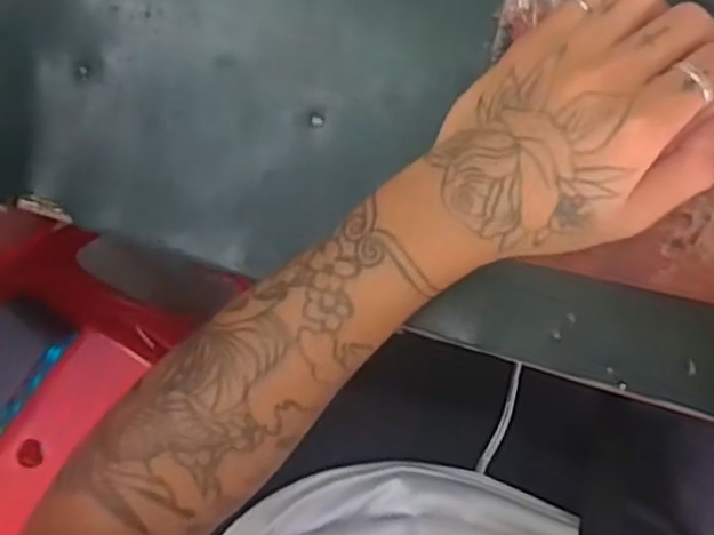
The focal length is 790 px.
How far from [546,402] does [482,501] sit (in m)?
0.078

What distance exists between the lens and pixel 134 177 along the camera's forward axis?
43.9 centimetres

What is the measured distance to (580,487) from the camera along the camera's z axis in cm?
53.9

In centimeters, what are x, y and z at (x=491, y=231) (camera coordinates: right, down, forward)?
(5.9, -1.6, 34.8)

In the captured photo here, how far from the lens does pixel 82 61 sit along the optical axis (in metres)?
0.434

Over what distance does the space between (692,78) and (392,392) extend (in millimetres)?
413

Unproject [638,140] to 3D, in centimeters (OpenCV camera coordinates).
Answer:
(11.5, -5.2, 31.9)

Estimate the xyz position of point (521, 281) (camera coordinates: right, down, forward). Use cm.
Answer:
(9.0, 0.7, 43.7)

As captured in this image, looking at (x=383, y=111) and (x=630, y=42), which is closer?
(x=630, y=42)

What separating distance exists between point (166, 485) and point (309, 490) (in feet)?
0.600

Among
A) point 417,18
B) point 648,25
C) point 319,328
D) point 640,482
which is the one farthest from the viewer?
point 640,482

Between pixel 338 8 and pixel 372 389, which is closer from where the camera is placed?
pixel 338 8

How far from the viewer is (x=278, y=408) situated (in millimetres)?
388

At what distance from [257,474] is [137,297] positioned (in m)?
0.522

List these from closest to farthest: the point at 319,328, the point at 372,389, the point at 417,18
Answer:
the point at 319,328, the point at 417,18, the point at 372,389

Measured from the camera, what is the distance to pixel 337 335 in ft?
1.221

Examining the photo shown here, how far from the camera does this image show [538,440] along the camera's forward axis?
0.558 metres

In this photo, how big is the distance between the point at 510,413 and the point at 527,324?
0.149 meters

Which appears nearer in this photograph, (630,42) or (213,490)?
(630,42)

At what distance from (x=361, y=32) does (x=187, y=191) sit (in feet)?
0.428

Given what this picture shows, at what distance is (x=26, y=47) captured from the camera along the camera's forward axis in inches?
17.01

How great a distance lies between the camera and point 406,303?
0.371 m

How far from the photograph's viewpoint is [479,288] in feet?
1.448
